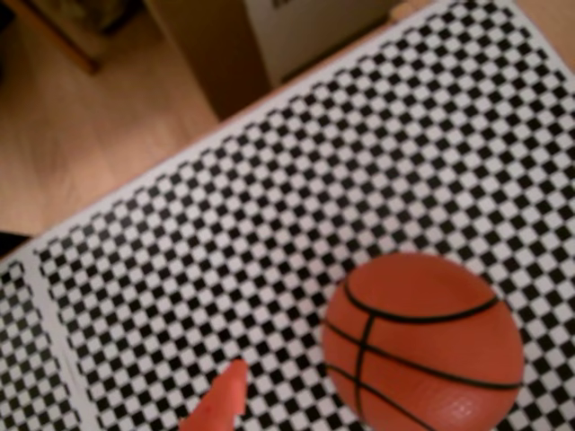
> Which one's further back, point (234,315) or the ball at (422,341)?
point (234,315)
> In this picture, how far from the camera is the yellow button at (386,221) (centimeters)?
I can't spot any yellow button.
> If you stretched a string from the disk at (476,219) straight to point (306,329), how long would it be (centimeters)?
The camera can't see the disk from here.
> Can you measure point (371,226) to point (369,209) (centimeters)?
0.8 centimeters
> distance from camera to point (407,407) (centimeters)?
8.1 centimeters
